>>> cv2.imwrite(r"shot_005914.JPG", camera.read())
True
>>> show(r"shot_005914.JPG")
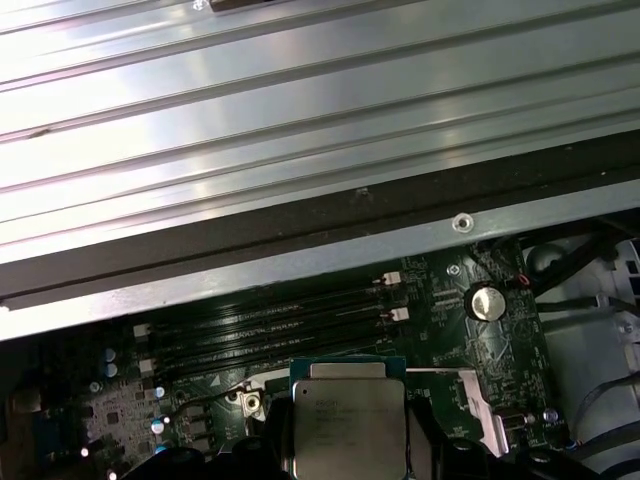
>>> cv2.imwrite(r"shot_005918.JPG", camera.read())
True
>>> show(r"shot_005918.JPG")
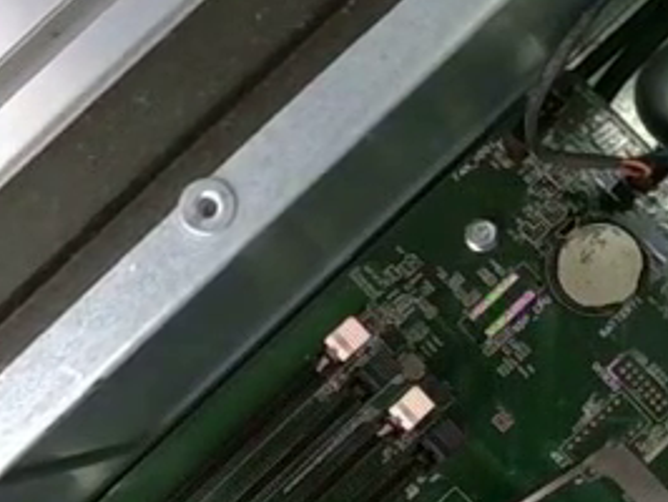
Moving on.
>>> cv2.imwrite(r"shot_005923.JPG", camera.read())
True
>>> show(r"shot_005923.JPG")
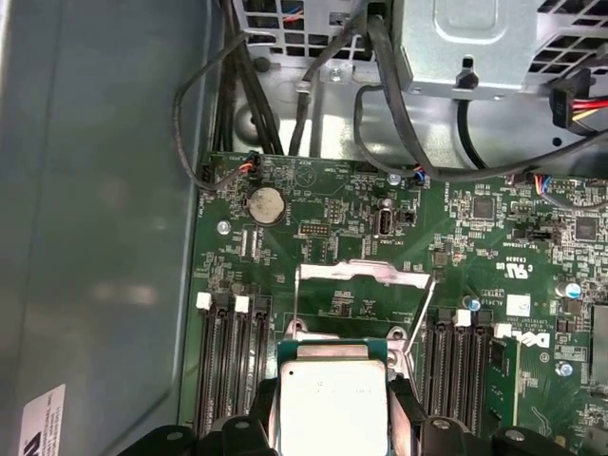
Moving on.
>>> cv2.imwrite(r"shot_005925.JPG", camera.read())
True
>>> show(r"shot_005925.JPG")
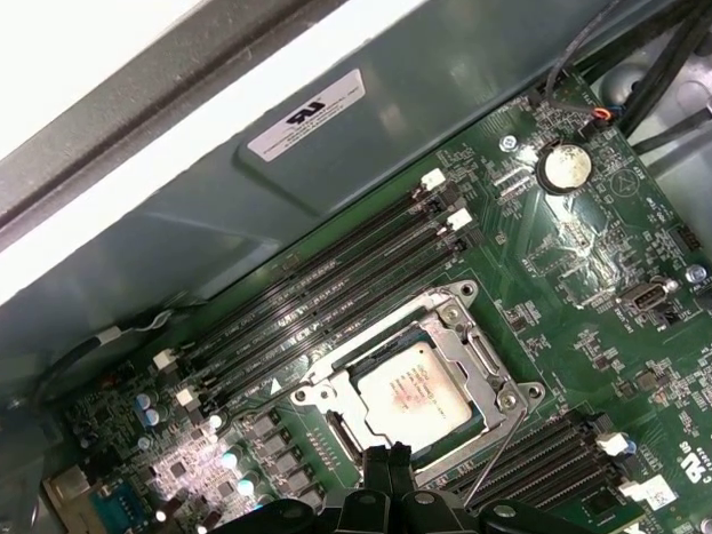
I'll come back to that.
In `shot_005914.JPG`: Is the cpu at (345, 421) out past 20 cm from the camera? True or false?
False.
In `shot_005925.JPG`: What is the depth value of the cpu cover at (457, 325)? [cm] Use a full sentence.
Judging by eye, the cpu cover at (457, 325) is 20.5 cm from the camera.
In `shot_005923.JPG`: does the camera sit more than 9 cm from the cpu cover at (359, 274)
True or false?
True.
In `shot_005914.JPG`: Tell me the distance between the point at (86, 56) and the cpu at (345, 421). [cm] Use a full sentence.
The straight-line distance between the point at (86, 56) and the cpu at (345, 421) is 30.9 cm.
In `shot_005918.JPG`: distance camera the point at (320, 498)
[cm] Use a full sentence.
The point at (320, 498) lies at roughly 22.9 cm from the camera.
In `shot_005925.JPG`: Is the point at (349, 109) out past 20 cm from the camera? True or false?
False.
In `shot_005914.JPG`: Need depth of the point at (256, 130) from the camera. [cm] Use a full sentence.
The distance from the camera to the point at (256, 130) is 28.0 cm.
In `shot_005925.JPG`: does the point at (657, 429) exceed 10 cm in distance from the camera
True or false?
True.
